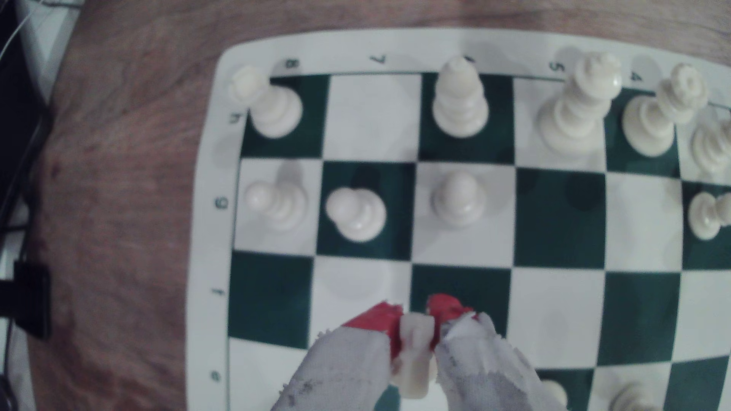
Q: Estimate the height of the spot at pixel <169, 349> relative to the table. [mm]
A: 0
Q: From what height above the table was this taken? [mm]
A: 176
